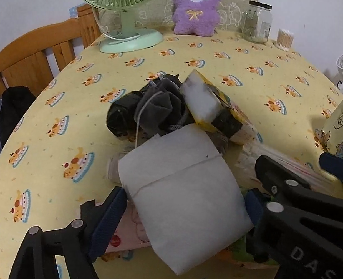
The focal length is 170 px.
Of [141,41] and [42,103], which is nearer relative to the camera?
[42,103]

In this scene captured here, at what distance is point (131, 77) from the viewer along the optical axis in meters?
0.262

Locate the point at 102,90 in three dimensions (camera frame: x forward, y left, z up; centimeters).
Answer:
(24.1, 10.7, 7.5)

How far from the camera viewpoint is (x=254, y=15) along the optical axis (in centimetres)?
36.1

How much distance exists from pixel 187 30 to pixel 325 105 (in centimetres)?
40.8

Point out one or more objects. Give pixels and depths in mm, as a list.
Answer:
- counter (211, 66): 286 mm

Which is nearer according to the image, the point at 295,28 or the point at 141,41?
the point at 141,41

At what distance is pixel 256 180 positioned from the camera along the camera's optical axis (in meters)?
0.132

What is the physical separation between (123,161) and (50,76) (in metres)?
0.793

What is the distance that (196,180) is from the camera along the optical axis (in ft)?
0.327

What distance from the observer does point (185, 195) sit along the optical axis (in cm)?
9.6

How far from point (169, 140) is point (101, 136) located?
0.094 m

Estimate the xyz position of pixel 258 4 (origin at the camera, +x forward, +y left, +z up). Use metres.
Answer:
(0.331, -0.240, 0.397)

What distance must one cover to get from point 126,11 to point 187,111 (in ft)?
1.210

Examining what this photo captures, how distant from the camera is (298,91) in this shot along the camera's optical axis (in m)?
0.242

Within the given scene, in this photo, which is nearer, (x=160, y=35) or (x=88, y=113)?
(x=88, y=113)

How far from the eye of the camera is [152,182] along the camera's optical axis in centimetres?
10.4

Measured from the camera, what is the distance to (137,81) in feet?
0.829
